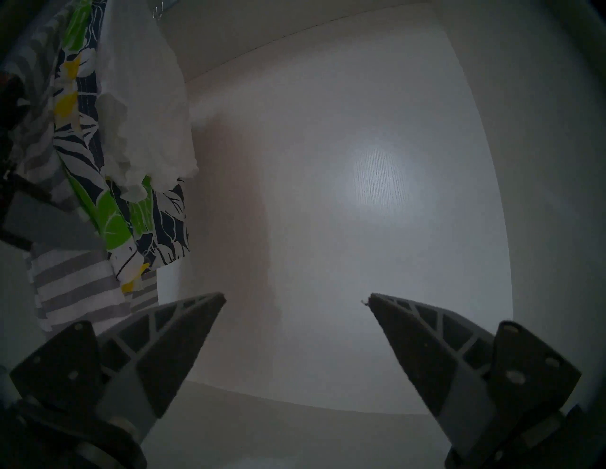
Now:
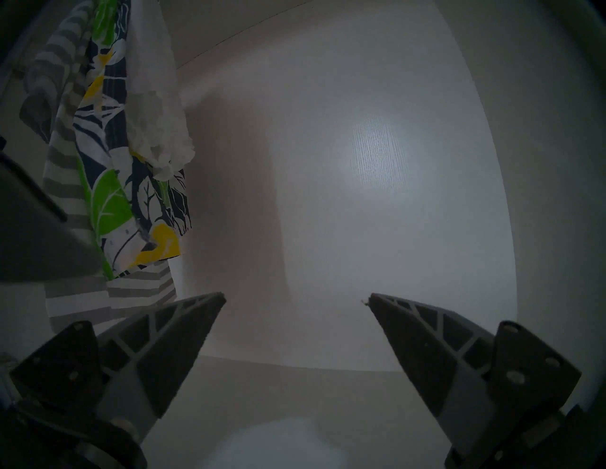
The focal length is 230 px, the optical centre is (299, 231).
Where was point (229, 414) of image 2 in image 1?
[214, 449]
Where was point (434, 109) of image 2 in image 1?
[437, 133]
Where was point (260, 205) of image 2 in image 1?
[253, 227]
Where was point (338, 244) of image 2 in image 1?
[334, 272]
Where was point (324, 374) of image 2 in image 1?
[315, 408]
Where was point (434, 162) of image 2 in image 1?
[436, 189]
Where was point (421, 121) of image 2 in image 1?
[423, 145]
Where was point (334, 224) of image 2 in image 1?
[330, 250]
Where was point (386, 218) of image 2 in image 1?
[385, 246]
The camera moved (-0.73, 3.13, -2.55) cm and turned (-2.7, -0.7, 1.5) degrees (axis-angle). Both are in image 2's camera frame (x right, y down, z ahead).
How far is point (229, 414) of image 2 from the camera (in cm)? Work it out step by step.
Same point in image 1: (214, 449)
Lens distortion: too large to triangulate
Depth by eye: about 36.3 cm
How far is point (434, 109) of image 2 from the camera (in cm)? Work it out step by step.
Same point in image 1: (437, 133)
Lens distortion: too large to triangulate
Depth by eye: about 42.4 cm
